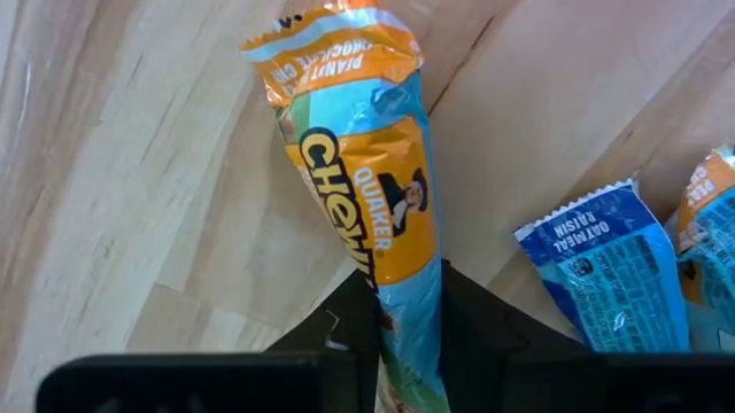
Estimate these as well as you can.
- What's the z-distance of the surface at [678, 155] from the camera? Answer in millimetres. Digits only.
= 98
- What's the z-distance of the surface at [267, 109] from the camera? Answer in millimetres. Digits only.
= 84
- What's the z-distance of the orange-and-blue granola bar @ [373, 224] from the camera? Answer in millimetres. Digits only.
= 71
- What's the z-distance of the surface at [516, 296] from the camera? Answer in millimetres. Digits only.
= 115
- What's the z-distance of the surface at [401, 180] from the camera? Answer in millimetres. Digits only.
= 69
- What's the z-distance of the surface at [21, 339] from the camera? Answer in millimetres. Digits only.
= 107
